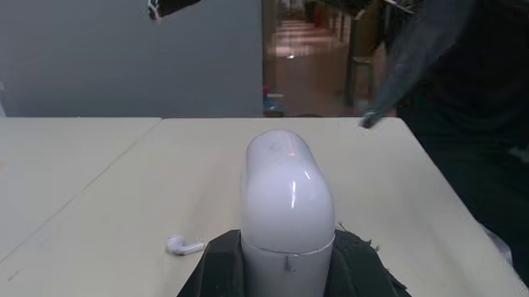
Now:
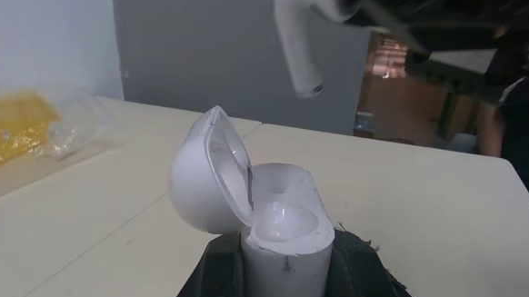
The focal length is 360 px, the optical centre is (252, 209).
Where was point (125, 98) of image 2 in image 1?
[5, 113]
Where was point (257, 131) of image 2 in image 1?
[159, 128]
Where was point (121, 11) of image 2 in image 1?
out of view
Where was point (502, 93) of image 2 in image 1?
moved
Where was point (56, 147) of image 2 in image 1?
out of view
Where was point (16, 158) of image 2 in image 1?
out of view
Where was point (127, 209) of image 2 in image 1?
[9, 243]
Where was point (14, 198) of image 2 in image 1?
out of view
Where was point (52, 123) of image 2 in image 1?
out of view
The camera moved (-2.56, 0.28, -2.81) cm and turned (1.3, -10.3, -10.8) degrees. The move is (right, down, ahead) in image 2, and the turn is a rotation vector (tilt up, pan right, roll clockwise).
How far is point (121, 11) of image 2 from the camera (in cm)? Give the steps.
Same point in image 1: out of view, so can't triangulate
Depth ≈ 75.4 cm
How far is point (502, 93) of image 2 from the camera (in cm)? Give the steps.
Same point in image 1: it moved, so can't triangulate
Depth ≈ 10.9 cm
